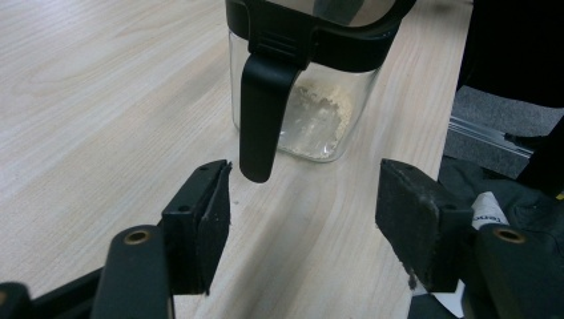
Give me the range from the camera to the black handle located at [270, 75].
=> 10 centimeters
